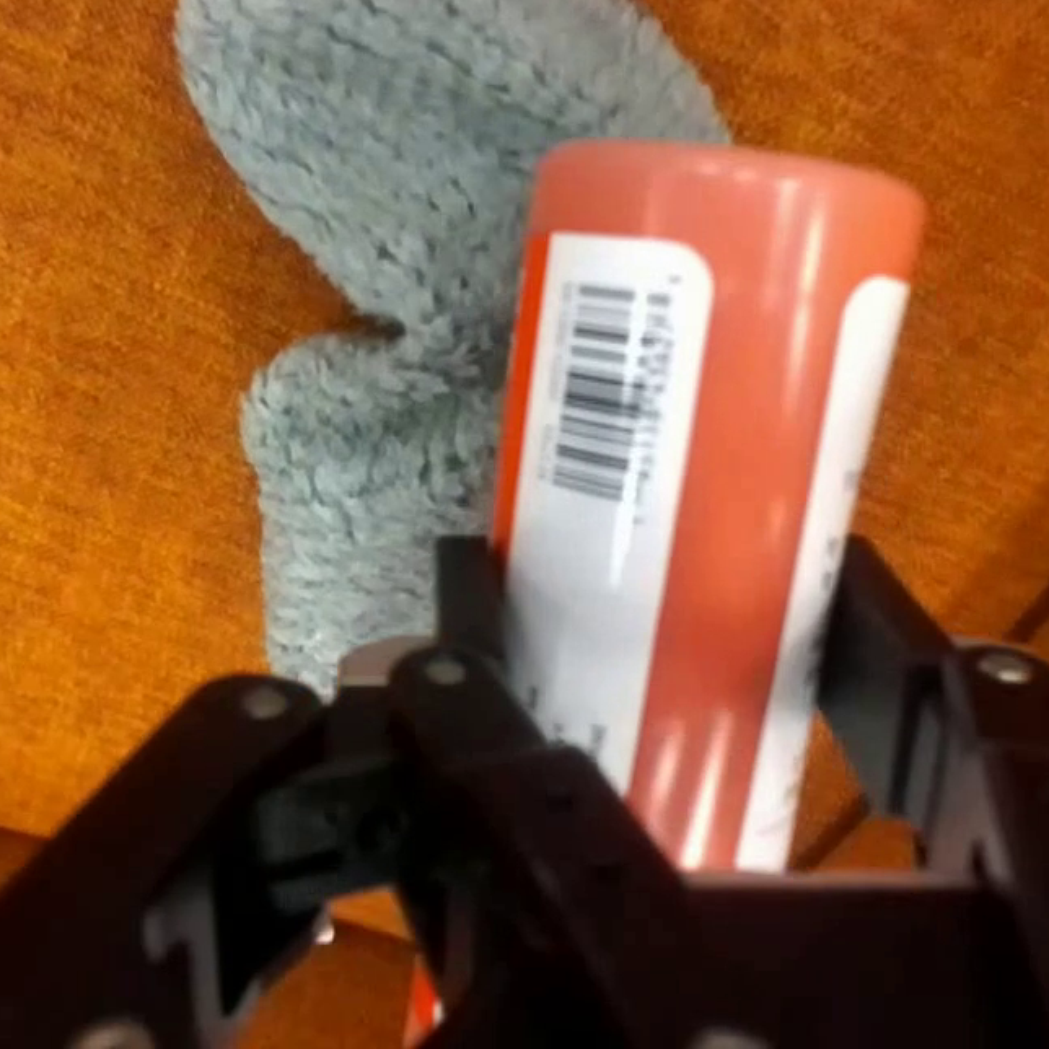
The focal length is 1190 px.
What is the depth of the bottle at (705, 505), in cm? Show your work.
Real span ≈ 4.3 cm
Opposite edges: (500, 473), (849, 529)
Span in the image = √((849 - 500)² + (529 - 473)²) = 353 px
Distance from the camera = focal length × real span / span in the image = 1190 × 4.3 / 353 = 14.5 cm
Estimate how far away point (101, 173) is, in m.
0.25
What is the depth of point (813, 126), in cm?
26.1
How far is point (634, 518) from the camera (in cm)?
13.9
